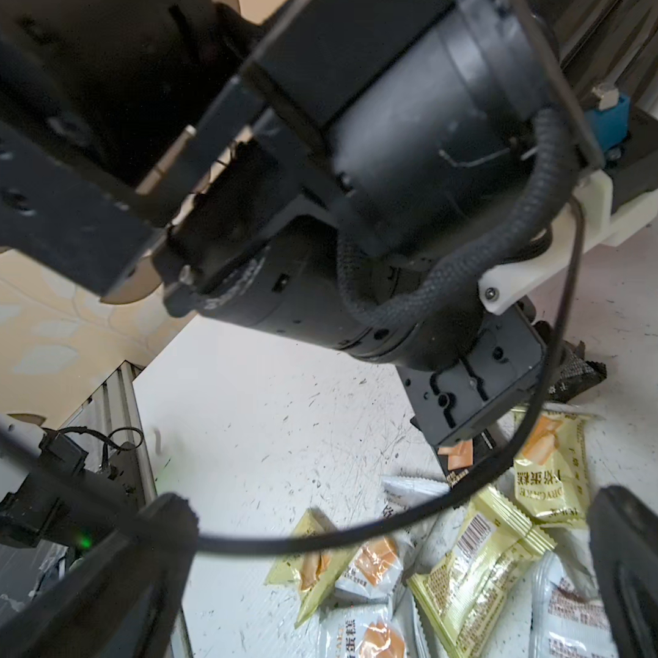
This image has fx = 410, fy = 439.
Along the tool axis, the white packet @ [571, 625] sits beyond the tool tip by 50 millimeters.
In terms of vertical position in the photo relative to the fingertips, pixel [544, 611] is further down.
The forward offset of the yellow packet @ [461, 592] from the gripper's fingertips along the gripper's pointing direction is 72 millimeters.
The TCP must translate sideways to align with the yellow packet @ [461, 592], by 44 millimeters right.
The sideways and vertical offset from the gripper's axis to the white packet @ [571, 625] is 93 millimeters right and 145 millimeters down.
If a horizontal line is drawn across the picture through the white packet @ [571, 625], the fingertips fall above it.
